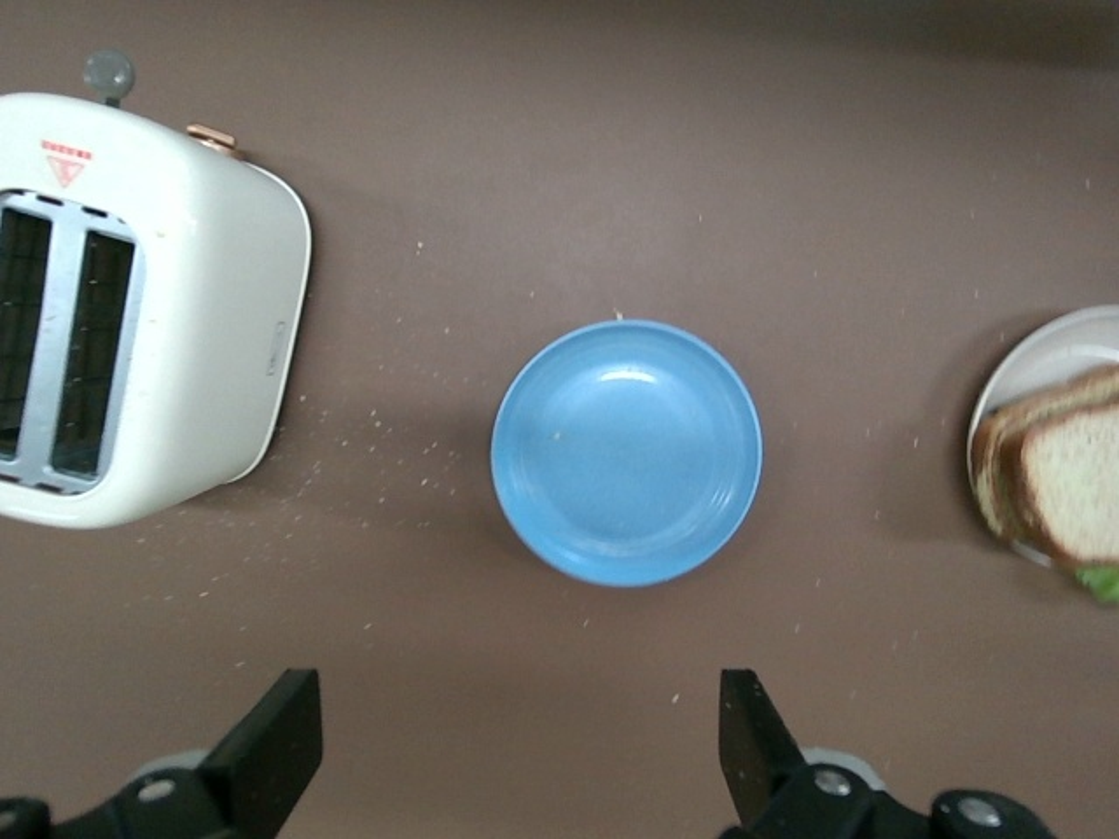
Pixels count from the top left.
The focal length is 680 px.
What is the camera-relative position of the bread slice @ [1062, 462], in mm, with the axes x right, y down, z forward? (351, 25, 474)
Compute the position of the toaster relative to the camera in mm. Axis convention: x right, y down, z forward. (-203, -87, 335)
